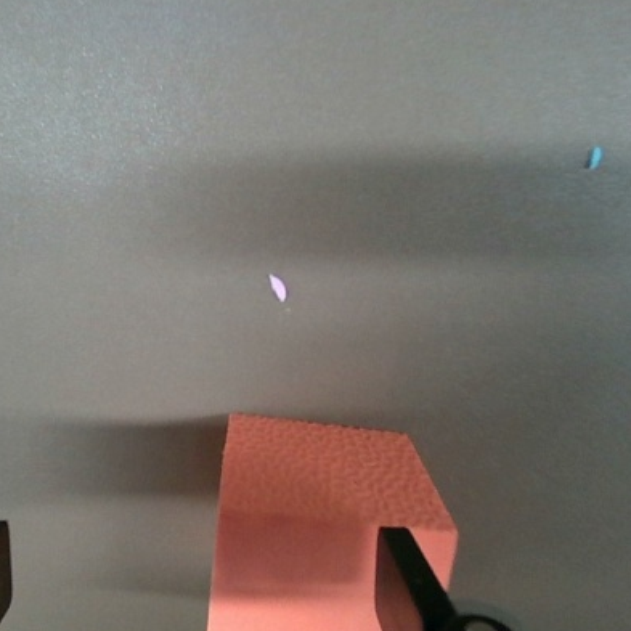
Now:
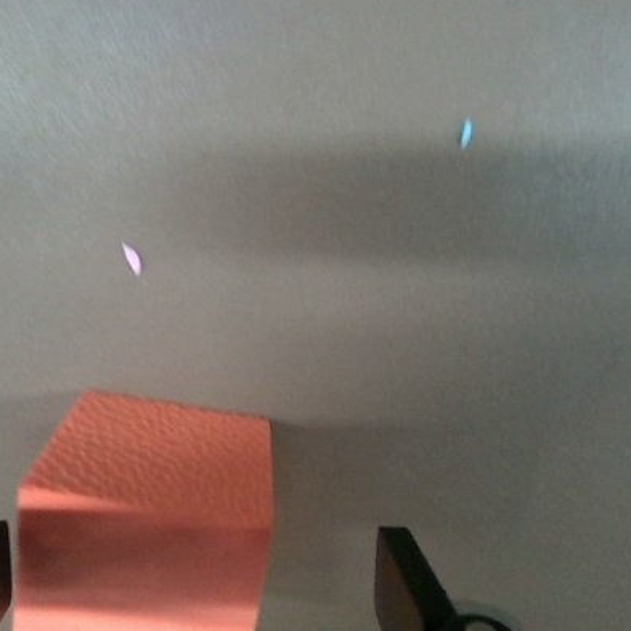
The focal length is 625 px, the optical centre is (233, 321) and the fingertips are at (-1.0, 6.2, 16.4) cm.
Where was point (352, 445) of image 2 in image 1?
[488, 455]
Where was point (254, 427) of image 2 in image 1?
[398, 442]
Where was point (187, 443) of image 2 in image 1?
[346, 459]
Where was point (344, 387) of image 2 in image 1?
[479, 400]
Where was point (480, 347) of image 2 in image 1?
[605, 354]
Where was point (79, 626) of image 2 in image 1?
out of view
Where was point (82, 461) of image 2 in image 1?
[259, 478]
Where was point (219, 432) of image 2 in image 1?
[369, 447]
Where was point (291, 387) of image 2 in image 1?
[427, 402]
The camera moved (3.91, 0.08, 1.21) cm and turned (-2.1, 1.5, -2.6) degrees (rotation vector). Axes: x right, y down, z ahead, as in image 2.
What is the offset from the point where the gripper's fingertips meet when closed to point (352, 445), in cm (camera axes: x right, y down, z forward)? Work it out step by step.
Same point in image 1: (488, 455)
Lens distortion: small
Corrected for the turn = (488, 455) rotated by (2.1, -1.5, 2.6) degrees = (462, 441)
Parallax in x = 462 - 352 = 110 px
Pixels from centre = 462 - 233 = 229 px
Depth = (focal length × move right - pixels from centre × move ahead) / parallax = (625 × 3.91 - 229 × 1.21) / 110 = (2443.75 - 277.09) / 110 = 2166.66 / 110 = 19.7 cm
Right of the camera = (x - centre x) × depth / focal length = (352 - 233) × 19.7 / 625 = 3.8 cm
Down from the camera = (y - centre y) × depth / focal length = (445 - 321) × 19.7 / 625 = 3.9 cm
Offset = (right, down, depth) - fingertips = (3.8, 3.9, 19.7) - (-1.0, 6.2, 16.4) = (4.8, -2.3, 3.3) cm
Between the fingers? no
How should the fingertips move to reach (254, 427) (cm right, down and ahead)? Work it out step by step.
Same point in image 1: (398, 442)
Lens distortion: small
Corrected for the turn = (398, 442) rotated by (2.1, -1.5, 2.6) degrees = (375, 425)
Parallax in x = 375 - 254 = 121 px
Pixels from centre = 375 - 233 = 142 px
Depth = (focal length × move right - pixels from centre × move ahead) / parallax = (625 × 3.91 - 142 × 1.21) / 121 = (2443.75 - 171.82) / 121 = 2271.93 / 121 = 18.8 cm
Right of the camera = (x - centre x) × depth / focal length = (254 - 233) × 18.8 / 625 = 0.6 cm
Down from the camera = (y - centre y) × depth / focal length = (427 - 321) × 18.8 / 625 = 3.2 cm
Offset = (right, down, depth) - fingertips = (0.6, 3.2, 18.8) - (-1.0, 6.2, 16.4) = (1.6, -3.0, 2.4) cm
Between the fingers? no
